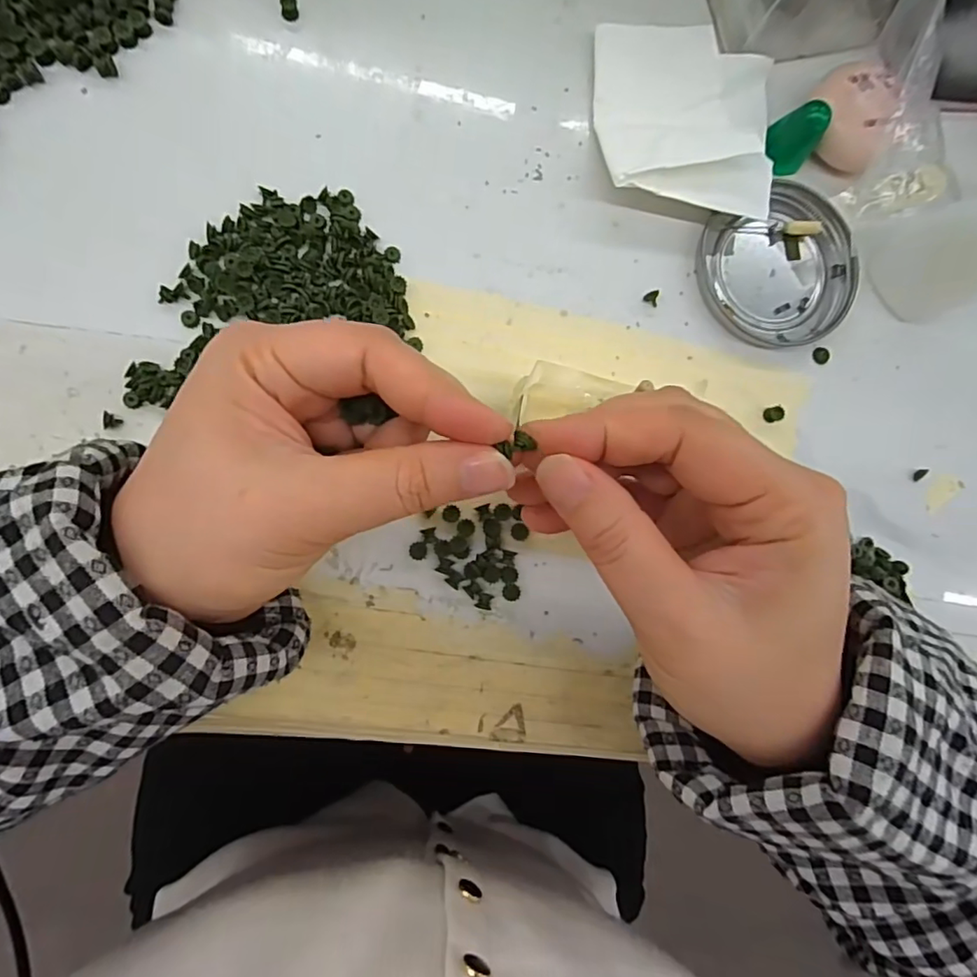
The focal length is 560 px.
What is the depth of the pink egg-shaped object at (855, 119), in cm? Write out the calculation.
Opposite edges: (854, 62), (854, 176)
Physical span ~ 5.4 cm
Span in pixels = 176 - 62 = 114 px
Distance = focal length * physical span / span in pixels = 560 * 5.4 / 114 = 26.5 cm
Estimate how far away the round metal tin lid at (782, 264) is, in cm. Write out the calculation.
Opposite edges: (777, 179), (777, 349)
Physical span ~ 8.2 cm
Span in pixels = 349 - 179 = 170 px
Distance = focal length * physical span / span in pixels = 560 * 8.2 / 170 = 27.0 cm
